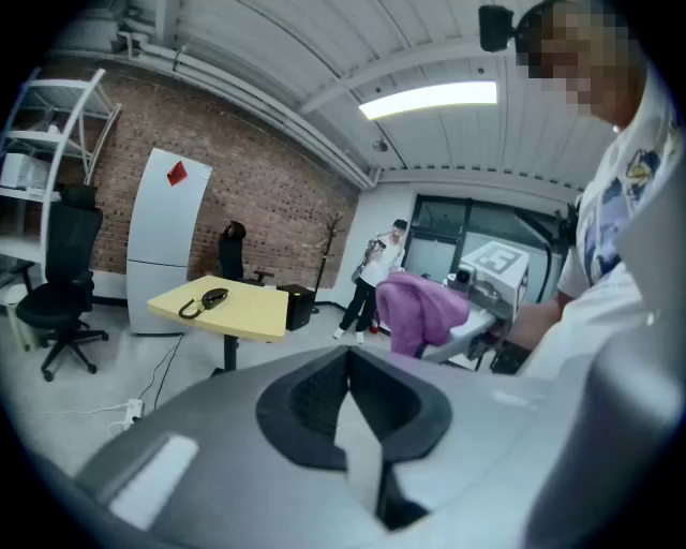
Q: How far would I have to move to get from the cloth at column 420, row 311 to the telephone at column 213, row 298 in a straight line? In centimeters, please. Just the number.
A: 76.9
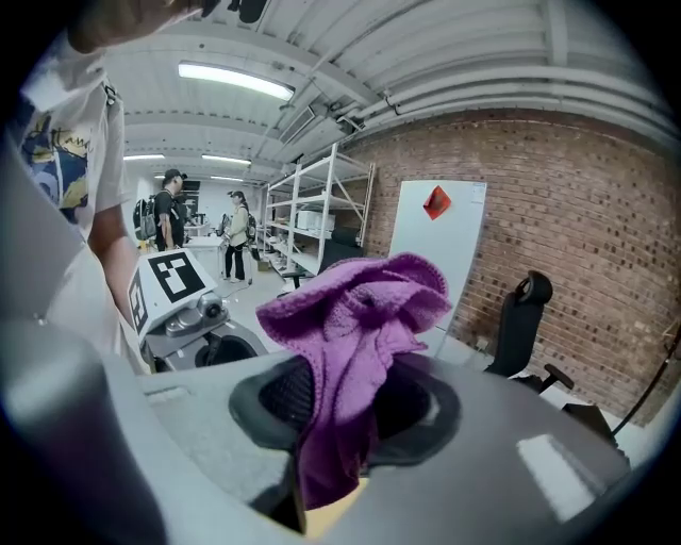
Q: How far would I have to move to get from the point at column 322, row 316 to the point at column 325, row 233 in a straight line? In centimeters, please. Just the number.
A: 161.4
